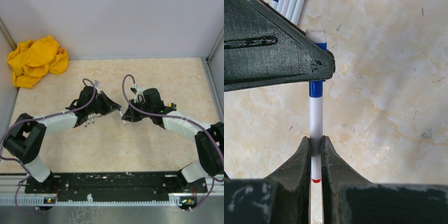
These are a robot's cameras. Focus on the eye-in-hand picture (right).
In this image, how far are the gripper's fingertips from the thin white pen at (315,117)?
2.4 cm
